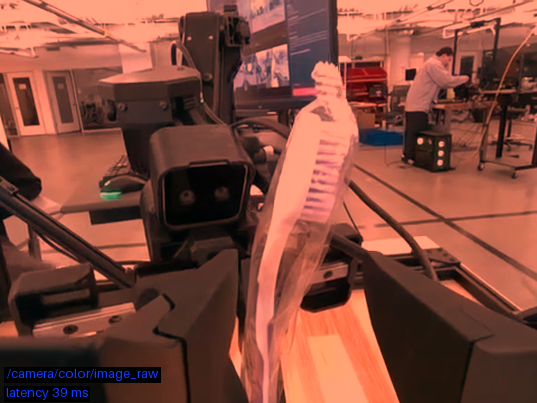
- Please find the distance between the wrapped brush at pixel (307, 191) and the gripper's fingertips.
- 0.9 inches
